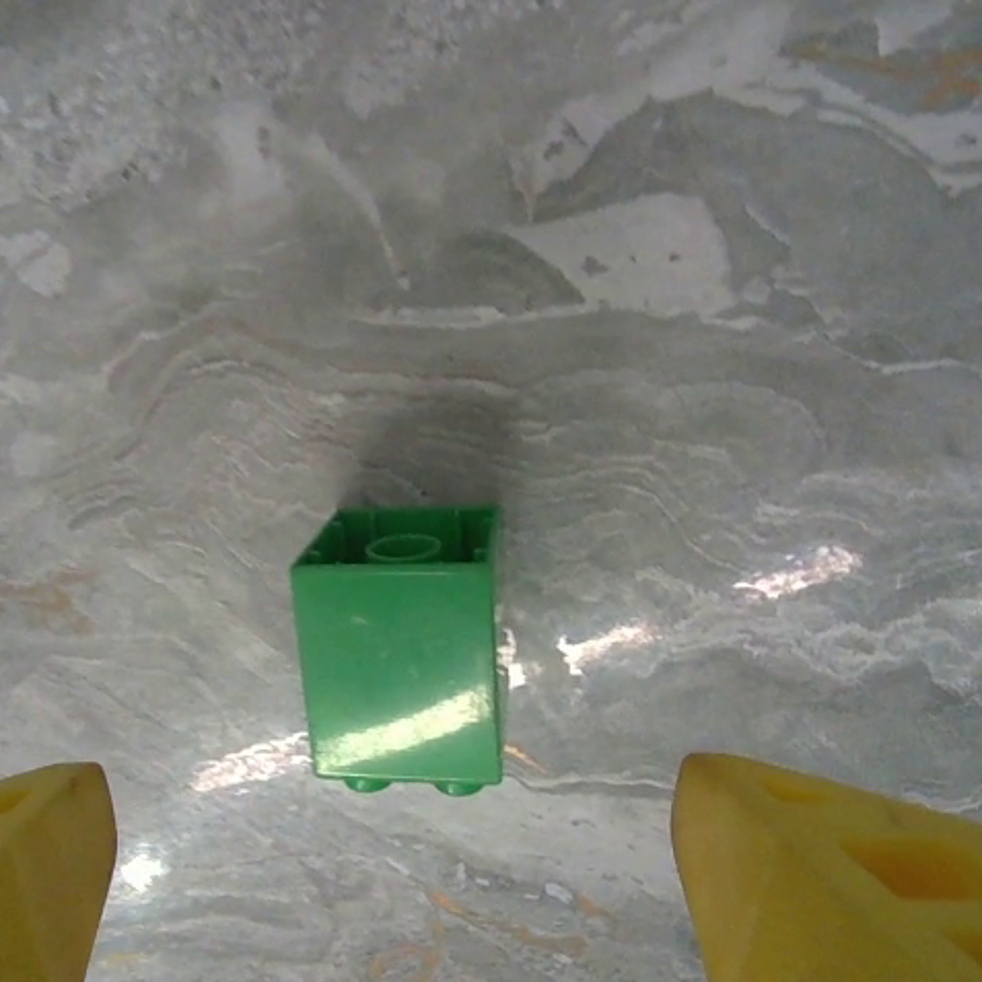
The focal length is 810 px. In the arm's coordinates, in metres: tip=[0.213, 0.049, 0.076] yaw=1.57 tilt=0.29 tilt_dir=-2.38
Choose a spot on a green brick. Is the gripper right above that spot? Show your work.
Green brick: pixel (398, 649)
Going straight down, the gripper lands at: (436, 670)
Gap right in the image: about -0.006 m
Gap up in the image: about 0.003 m
Image right, in the arm's axes = (cos(yaw), sin(yaw)) = (cos(1.57), sin(1.57)) = (0.001, 1.000)
Image up, in the arm's axes = (-sin(yaw), cos(yaw)) = (-1.000, 0.001)
Move = gap right * image right + gap up * image up = -0.006 * (0.001, 1.000) + 0.003 * (-1.000, 0.001) = (-0.003, -0.006) m
Goal = tip + move = (0.213, 0.049) + (-0.003, -0.006) = (0.210, 0.043) m
Length of the move = sqrt((-0.003)^2 + (-0.006)^2) = 0.007 m
Lined up (within 0.02 m)? 0.007 < 0.02, so yes
